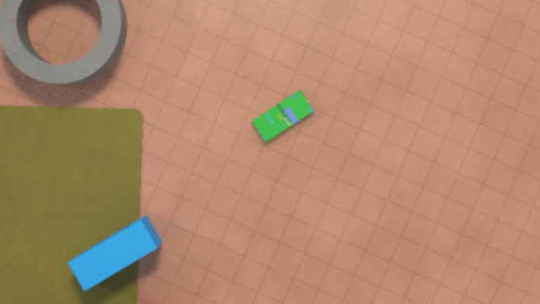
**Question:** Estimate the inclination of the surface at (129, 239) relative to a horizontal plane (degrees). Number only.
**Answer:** 0

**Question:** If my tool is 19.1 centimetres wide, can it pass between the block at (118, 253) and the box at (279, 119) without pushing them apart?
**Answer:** No.

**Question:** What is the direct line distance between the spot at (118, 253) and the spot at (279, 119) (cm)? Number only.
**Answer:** 18.8

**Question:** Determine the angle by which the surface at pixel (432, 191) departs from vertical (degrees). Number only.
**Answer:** 90

